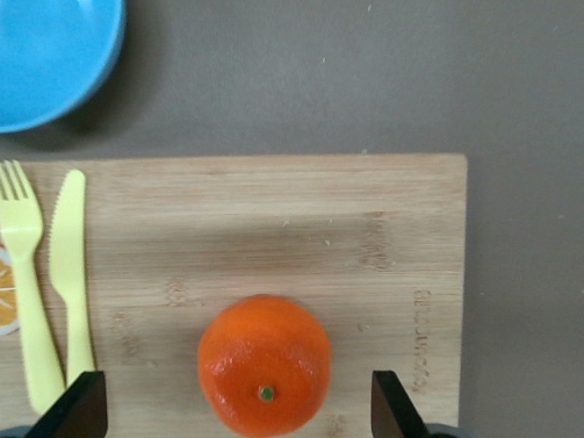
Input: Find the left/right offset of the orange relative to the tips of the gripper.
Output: 0.9 cm right
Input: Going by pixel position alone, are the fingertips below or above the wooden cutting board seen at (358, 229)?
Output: below
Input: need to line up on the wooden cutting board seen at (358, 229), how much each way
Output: 6.5 cm right; 4.1 cm up
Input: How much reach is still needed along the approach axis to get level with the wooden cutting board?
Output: about 11.5 cm
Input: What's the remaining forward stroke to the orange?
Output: about 6.1 cm
